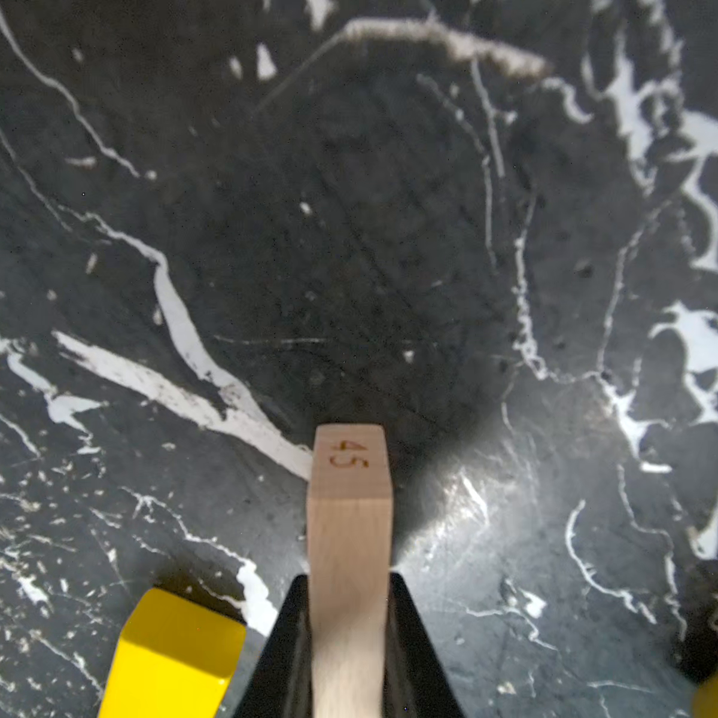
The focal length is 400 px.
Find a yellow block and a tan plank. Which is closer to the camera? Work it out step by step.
Yellow block: at (179, 644), depth: about 10.2 cm
Tan plank: at (338, 604), depth: about 7.0 cm
Compare the depths: 7.0 < 10.2
Closer to the camera: tan plank
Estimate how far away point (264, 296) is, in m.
0.08
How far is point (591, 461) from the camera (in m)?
0.09
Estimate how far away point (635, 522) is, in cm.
9.2
